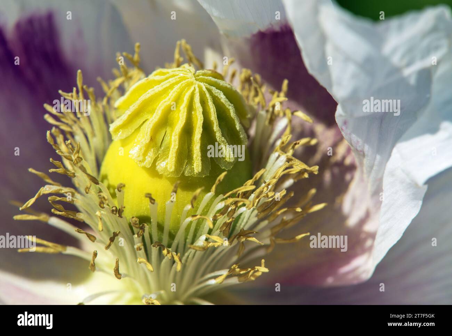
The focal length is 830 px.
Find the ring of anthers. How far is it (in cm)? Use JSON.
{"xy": [212, 223], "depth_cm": 10.6}
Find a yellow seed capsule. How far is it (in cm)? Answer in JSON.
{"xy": [176, 140], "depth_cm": 10.2}
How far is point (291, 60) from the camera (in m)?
0.117
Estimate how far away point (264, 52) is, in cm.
11.7
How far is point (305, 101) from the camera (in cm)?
11.8
